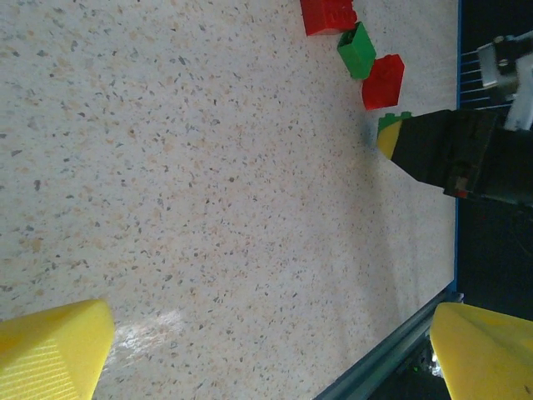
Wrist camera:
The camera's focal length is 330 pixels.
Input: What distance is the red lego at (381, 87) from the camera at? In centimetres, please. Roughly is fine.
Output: The camera is 32 cm from the red lego at (381, 87).
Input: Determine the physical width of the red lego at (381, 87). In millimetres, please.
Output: Close to 34 mm.
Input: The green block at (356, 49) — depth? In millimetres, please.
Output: Roughly 288 mm.
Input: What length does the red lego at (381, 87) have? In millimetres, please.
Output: 52 mm, roughly.
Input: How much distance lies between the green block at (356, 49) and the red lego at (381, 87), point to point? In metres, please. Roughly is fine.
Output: About 0.06 m, straight-line.
